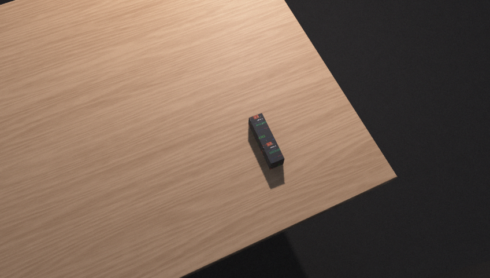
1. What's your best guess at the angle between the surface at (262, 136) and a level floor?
approximately 0°
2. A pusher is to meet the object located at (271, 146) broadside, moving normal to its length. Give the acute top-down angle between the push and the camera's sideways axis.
approximately 24°
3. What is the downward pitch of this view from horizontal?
approximately 66°
